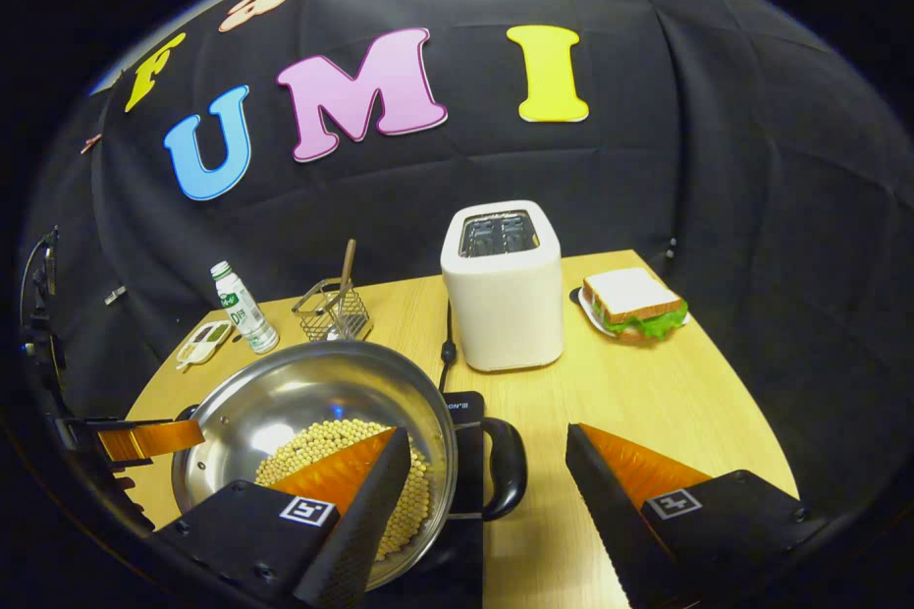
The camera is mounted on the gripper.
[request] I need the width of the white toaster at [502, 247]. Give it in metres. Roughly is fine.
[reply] 0.11
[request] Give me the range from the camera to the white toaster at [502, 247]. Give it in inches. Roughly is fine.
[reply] 12
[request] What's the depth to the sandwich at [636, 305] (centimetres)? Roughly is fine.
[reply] 34
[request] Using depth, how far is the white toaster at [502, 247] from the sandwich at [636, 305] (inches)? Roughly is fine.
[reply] 7
